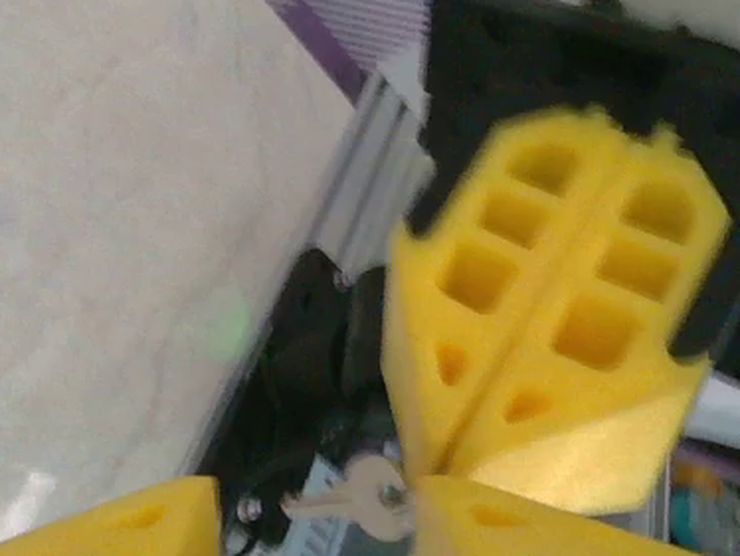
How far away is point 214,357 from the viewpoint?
479 mm

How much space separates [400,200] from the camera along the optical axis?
2.216ft

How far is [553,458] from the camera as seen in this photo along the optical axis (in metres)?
0.11

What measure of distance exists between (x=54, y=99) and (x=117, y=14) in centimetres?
8.6

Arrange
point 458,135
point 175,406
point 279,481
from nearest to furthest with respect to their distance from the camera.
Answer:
point 458,135 → point 175,406 → point 279,481

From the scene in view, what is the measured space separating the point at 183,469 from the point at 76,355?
0.09m

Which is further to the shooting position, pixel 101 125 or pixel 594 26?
pixel 101 125

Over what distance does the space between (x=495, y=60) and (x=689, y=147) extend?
0.04 metres

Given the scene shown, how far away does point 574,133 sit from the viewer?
0.438ft

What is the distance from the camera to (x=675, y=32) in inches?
5.88

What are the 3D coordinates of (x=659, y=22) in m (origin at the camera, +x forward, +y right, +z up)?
(0.153, 0.057, 0.050)

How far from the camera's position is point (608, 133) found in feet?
0.44

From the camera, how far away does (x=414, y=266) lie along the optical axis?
0.413 ft

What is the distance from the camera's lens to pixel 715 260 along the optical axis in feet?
0.39

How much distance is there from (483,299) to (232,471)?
0.36 meters

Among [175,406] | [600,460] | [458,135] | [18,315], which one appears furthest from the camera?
[175,406]

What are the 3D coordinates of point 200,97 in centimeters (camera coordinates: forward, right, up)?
(52.1, -11.6, 12.4)

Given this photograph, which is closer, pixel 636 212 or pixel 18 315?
pixel 636 212

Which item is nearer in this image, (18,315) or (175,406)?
(18,315)

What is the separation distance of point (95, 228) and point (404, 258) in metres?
0.35

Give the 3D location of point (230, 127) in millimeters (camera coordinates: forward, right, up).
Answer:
(536, -98, 106)

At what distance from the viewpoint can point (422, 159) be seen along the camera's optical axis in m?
0.72

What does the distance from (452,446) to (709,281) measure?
0.147ft
